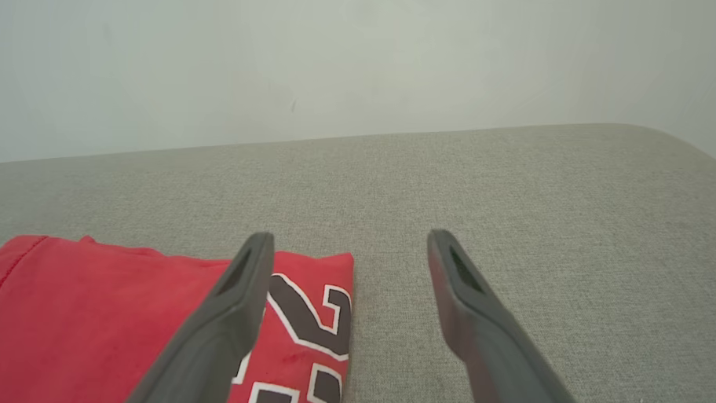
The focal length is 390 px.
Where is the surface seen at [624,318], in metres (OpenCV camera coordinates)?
(0.147, 0.064, 0.203)

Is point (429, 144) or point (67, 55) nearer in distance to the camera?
point (429, 144)

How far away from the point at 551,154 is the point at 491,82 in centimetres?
25.1

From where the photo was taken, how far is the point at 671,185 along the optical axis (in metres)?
0.32

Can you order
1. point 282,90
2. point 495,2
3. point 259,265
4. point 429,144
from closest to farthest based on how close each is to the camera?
point 259,265
point 429,144
point 495,2
point 282,90

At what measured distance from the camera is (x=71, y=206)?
0.36m

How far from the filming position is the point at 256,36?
593mm

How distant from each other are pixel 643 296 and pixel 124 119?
75.2cm

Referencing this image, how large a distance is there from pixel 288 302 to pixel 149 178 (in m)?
0.29

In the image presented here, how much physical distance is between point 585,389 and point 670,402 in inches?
1.46

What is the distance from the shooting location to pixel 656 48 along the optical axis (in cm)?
55.1

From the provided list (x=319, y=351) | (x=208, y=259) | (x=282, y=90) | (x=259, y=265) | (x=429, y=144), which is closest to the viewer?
(x=259, y=265)

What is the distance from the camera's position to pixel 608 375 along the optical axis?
0.18 m

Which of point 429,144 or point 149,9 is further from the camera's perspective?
point 149,9

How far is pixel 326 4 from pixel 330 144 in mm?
239

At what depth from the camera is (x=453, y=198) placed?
1.031 ft

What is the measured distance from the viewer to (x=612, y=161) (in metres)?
0.36

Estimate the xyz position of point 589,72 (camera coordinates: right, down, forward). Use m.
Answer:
(0.344, -0.191, 0.574)

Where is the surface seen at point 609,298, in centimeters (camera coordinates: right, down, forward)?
(14.6, 5.6, 21.5)

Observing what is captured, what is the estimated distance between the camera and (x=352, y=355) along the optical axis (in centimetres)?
20.1

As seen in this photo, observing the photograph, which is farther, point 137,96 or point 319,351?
point 137,96

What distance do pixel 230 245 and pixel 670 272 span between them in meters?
0.29

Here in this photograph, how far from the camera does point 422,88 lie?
1.992 ft
